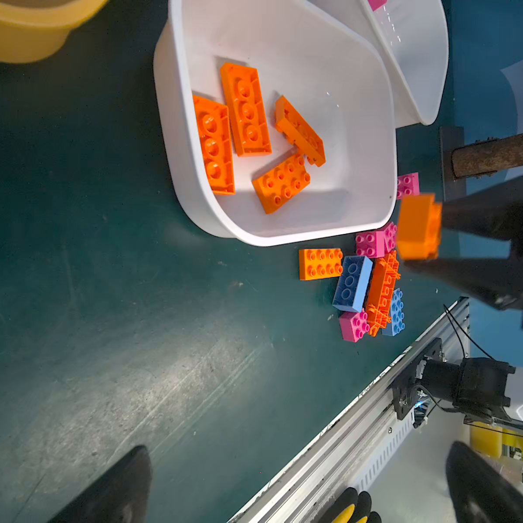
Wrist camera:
1. Grasp planning: width of the underside-up orange brick near (x=418, y=227)?
(A) 1.3 cm
(B) 2.6 cm
(C) 0.3 cm
(D) 0.7 cm
(B)
2. Please compare the blue rectangular brick near (x=357, y=267) and the underside-up orange brick near (x=418, y=227) and say which is nearer to the camera.
(A) the blue rectangular brick
(B) the underside-up orange brick
(B)
3. If I'm looking through this camera, how far away is the small pink brick near (x=406, y=182)?
(A) 77.5 cm
(B) 237.0 cm
(C) 135.5 cm
(D) 44.3 cm
(D)
4. how far away is the yellow plastic tub near (x=17, y=31) from the camera in this shot
(A) 8.6 cm
(B) 6.0 cm
(C) 17.6 cm
(D) 12.3 cm
(D)
